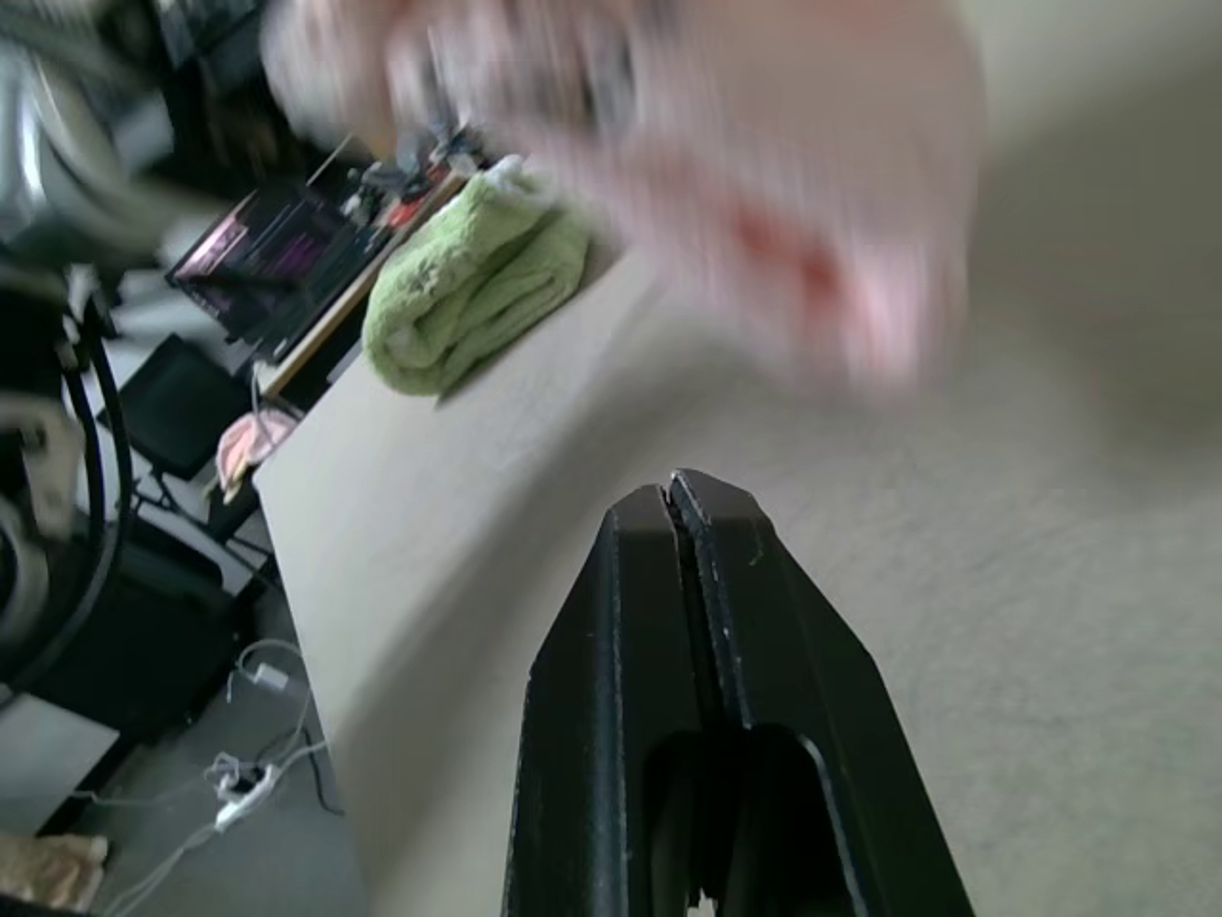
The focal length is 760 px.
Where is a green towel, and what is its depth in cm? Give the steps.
Pixel: (493, 262)
Endpoints: (379, 375), (550, 209)
Size in pixels = √((550 − 379)² + (375 − 209)²) = 238 px
Real size ≈ 13.9 cm
Depth = focal length × real size ÷ size in pixels = 760 × 13.9 ÷ 238 = 44.4 cm
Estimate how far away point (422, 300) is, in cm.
42.7
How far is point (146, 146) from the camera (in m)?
0.195
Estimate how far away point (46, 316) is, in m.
0.257
